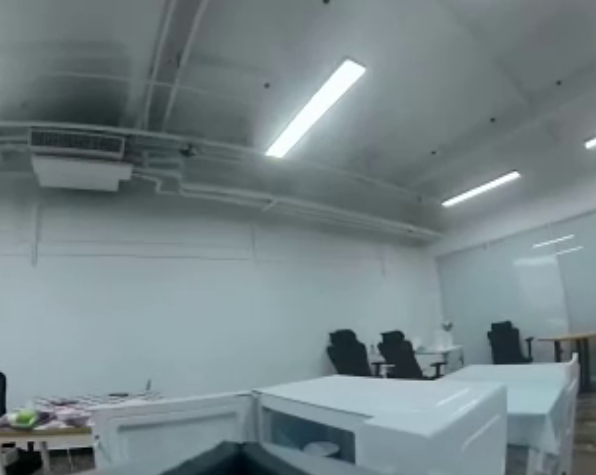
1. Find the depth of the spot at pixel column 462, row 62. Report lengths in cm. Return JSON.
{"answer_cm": 321.5}
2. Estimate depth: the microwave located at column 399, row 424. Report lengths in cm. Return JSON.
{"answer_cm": 34.5}
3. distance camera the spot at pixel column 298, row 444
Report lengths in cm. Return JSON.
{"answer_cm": 64.2}
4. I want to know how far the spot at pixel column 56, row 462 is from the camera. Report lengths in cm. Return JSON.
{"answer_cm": 181.3}
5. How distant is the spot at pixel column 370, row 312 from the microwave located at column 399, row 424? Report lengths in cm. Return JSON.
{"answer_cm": 485.5}
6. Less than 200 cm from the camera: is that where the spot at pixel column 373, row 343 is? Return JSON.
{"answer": false}
